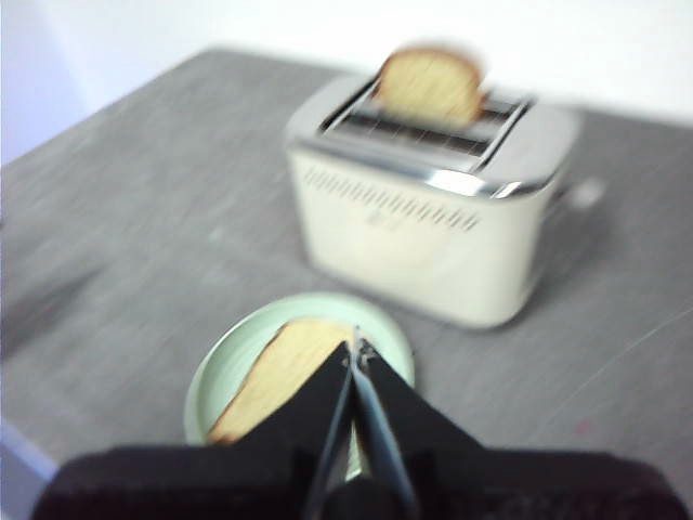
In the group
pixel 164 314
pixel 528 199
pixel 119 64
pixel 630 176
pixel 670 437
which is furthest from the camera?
pixel 119 64

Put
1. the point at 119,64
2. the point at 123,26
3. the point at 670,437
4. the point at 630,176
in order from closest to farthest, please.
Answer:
the point at 670,437, the point at 630,176, the point at 123,26, the point at 119,64

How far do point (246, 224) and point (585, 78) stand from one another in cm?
54.9

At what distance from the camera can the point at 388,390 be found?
0.101 m

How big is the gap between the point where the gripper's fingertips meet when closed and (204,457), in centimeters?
8.0

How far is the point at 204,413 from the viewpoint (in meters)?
0.439

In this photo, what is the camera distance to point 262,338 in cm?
50.0

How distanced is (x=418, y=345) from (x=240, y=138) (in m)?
0.493

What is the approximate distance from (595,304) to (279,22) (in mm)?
805

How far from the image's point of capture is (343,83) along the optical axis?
1.650 ft

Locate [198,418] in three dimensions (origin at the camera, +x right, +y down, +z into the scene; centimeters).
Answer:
(-13.7, 14.1, 43.0)

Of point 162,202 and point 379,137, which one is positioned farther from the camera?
point 162,202

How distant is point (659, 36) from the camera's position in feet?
2.143

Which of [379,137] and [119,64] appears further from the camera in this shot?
[119,64]

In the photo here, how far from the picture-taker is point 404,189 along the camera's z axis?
15.70 inches

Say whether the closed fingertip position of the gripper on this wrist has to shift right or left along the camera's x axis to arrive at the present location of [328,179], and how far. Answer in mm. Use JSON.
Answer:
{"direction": "left", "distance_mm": 24}

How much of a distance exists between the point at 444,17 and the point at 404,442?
839 millimetres

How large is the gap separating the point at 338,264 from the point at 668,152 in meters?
0.490

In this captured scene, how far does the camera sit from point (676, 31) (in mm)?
640

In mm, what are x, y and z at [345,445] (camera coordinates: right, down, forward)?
(-2, 46, 119)

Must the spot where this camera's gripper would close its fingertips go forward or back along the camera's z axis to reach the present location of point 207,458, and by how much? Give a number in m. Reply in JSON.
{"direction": "back", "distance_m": 0.078}

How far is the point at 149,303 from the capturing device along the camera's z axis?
1.838 ft

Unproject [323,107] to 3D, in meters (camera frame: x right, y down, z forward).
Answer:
(-0.031, -0.146, 0.472)

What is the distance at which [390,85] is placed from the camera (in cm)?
47.6

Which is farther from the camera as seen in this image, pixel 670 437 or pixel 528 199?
pixel 670 437

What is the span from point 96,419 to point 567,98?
0.770 metres

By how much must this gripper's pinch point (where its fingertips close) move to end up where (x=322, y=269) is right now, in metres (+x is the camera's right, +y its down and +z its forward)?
(-0.039, -0.013, 0.439)
